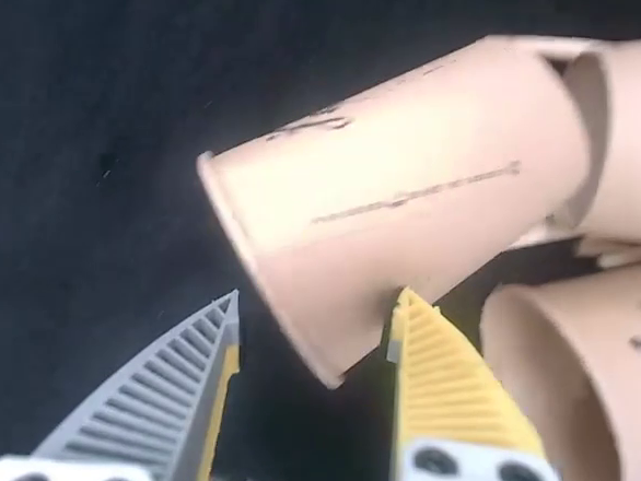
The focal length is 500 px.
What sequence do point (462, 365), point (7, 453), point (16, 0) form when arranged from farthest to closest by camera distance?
point (7, 453) → point (16, 0) → point (462, 365)

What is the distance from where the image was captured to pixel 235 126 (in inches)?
6.32

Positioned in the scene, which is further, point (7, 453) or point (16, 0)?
point (7, 453)

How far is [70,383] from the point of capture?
0.19 meters

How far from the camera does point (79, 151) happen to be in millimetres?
158

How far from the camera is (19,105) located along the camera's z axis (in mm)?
151

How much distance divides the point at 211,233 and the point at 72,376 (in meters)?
0.08

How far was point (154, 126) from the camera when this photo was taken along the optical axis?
0.519ft

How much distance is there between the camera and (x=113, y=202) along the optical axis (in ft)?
0.54

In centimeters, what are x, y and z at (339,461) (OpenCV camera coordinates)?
(0.8, 9.4, 21.4)

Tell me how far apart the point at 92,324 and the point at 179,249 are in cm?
4.4

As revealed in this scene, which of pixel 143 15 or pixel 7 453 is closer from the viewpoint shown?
pixel 143 15

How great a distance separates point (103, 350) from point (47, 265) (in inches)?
1.48

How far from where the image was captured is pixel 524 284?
19.5cm

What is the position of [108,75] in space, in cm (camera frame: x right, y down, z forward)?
(-6.6, -5.1, 15.1)

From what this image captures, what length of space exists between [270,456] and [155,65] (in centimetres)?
15.8

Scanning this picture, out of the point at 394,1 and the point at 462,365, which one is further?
the point at 394,1

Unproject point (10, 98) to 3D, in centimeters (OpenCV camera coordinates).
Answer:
(-9.6, -4.4, 15.0)

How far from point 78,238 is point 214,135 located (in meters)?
0.06

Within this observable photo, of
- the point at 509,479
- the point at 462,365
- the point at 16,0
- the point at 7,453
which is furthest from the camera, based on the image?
the point at 7,453

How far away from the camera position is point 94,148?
159 millimetres

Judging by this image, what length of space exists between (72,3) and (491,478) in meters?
0.16

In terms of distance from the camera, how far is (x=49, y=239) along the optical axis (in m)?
0.17
